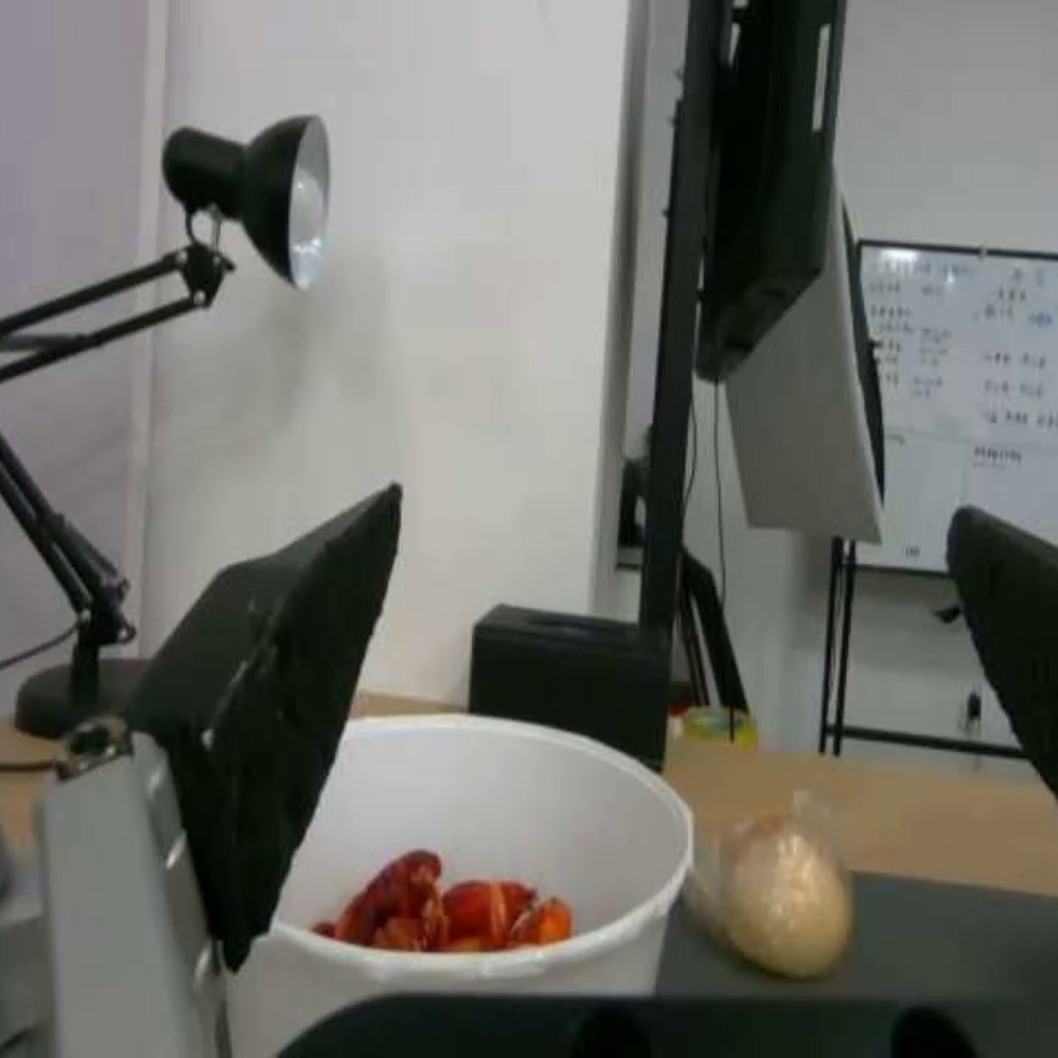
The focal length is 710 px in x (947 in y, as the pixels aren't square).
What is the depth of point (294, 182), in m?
0.650
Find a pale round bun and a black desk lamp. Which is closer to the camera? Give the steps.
Pale round bun: pixel (786, 898), depth ≈ 43.0 cm
Black desk lamp: pixel (266, 185), depth ≈ 64.5 cm
Depths: 43.0 < 64.5
Answer: pale round bun
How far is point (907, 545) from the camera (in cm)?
284.6
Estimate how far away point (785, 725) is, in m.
3.029
